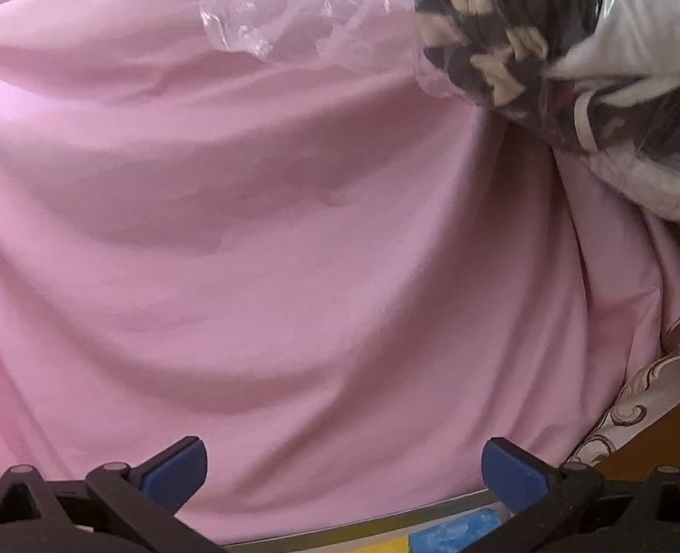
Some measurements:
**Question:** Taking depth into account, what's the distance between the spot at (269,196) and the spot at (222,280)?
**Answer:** about 8.2 cm

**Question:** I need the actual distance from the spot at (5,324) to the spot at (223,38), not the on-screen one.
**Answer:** about 33.7 cm

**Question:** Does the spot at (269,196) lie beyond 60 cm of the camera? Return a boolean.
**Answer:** false

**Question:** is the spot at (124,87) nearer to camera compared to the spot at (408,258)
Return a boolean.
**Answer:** false

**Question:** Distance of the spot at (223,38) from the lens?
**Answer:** about 31.8 cm

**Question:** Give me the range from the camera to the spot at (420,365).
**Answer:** about 31.1 cm

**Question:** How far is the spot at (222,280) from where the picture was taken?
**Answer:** about 34.4 cm

